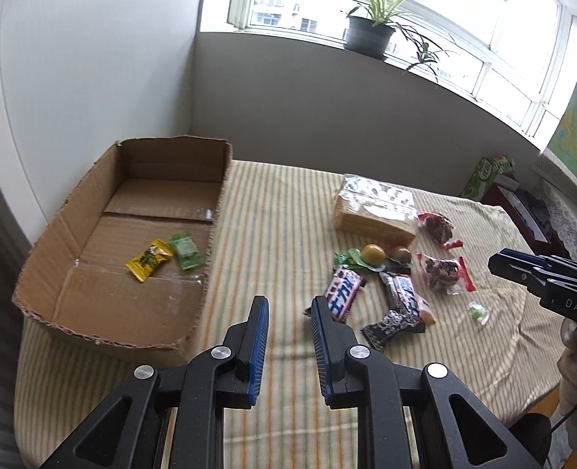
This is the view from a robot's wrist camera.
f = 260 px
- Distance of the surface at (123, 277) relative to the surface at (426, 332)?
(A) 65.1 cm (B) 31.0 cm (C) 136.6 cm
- (B)
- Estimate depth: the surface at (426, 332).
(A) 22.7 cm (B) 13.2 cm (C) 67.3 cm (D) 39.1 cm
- (A)
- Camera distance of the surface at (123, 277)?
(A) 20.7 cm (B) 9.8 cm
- (A)
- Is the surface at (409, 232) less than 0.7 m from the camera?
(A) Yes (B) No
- (A)
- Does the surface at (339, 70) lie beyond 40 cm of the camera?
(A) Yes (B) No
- (A)
